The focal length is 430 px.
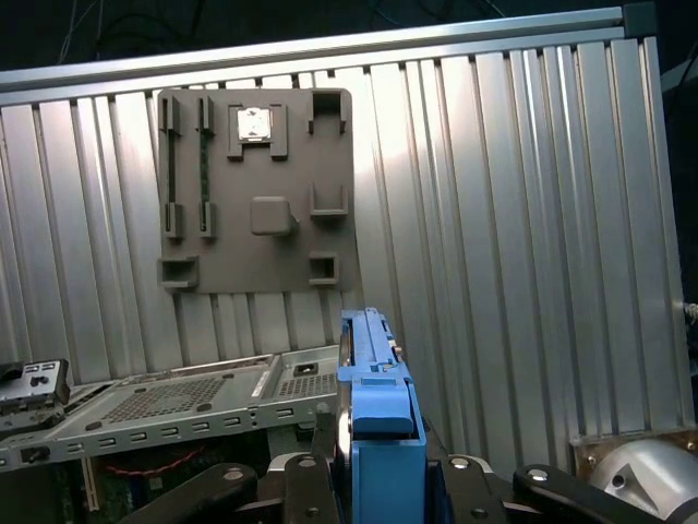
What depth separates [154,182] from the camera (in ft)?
1.528

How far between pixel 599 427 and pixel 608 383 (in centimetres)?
5.2

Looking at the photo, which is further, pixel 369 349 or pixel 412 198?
pixel 412 198

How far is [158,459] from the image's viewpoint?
0.312 metres

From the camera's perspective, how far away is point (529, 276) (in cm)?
49.0

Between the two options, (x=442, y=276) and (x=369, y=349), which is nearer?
(x=369, y=349)

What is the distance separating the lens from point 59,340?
0.463 meters

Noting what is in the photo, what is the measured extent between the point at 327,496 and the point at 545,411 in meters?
0.476

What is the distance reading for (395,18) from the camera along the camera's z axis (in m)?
1.324

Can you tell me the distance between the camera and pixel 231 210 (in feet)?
1.507

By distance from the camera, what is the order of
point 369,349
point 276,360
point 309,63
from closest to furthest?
1. point 369,349
2. point 276,360
3. point 309,63

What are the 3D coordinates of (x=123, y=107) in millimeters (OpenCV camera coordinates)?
(-244, -173, 462)

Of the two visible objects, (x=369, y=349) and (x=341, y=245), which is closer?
(x=369, y=349)

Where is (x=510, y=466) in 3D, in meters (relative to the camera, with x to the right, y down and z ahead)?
(0.187, 0.229, 0.494)

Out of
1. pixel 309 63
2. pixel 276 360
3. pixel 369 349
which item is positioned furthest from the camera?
pixel 309 63

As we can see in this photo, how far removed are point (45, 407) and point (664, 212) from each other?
65.5 cm

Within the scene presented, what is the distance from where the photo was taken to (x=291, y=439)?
1.048 ft

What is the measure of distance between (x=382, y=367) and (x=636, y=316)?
1.560 ft

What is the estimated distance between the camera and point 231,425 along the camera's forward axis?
0.304 meters

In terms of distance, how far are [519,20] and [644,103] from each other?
0.173 m

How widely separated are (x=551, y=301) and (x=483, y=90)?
25.2 cm

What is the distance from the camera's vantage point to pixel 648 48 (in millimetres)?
492

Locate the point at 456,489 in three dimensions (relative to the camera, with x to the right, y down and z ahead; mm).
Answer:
(25, 52, 100)
